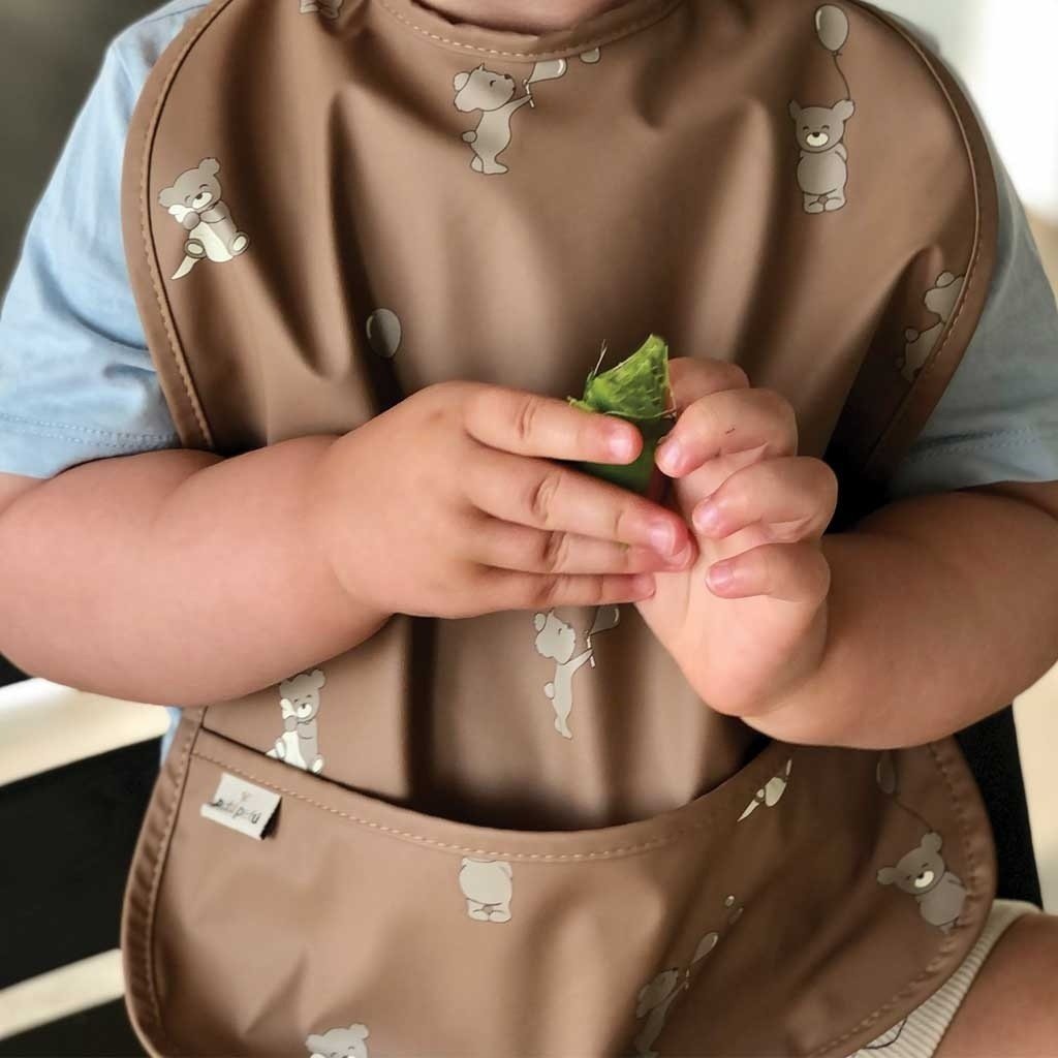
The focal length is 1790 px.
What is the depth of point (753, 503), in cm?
51.2
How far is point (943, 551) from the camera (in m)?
0.669
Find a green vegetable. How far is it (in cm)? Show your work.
Pixel: (634, 406)
Edge pixels: (624, 487), (652, 335)
Size in the image = sqrt((652 - 624)^2 + (487 - 335)^2) = 155 px
Physical size: about 4.3 cm
Distance = focal length * physical size / size in the image = 1790 * 4.3 / 155 = 49.7 cm
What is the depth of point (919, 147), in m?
0.648
